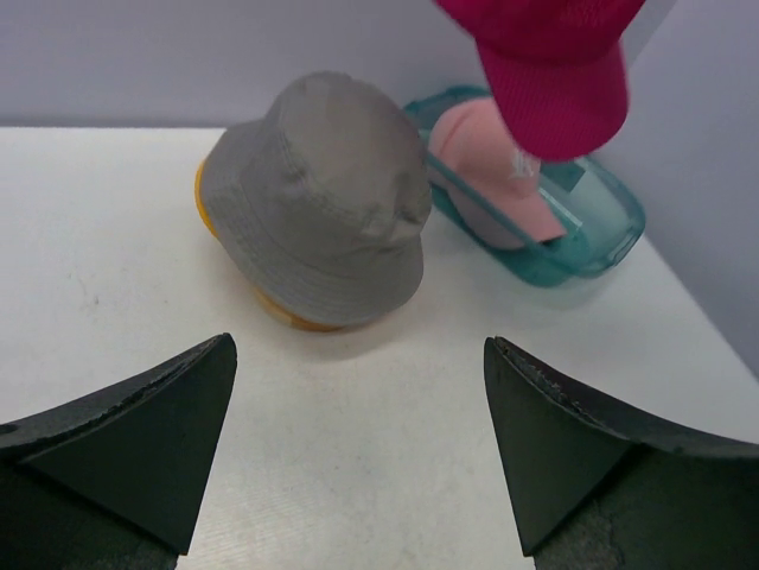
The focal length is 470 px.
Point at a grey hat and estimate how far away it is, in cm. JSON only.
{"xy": [317, 198], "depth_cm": 35.8}
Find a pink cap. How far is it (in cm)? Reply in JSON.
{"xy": [552, 58], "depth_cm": 29.2}
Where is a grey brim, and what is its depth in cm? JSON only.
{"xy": [320, 297], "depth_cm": 43.7}
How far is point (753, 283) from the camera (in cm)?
69.6
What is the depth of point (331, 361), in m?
0.508
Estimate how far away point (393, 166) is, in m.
0.378
